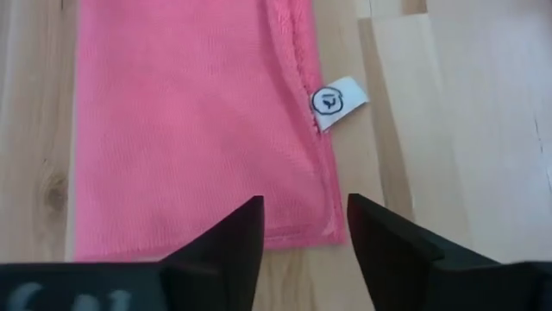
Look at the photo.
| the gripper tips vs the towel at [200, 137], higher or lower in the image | lower |
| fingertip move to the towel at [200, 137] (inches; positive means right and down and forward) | [-2.1, -0.5, 2.2] |
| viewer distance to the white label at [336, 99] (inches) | 6.1 |
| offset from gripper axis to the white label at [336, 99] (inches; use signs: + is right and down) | [0.9, -1.3] |
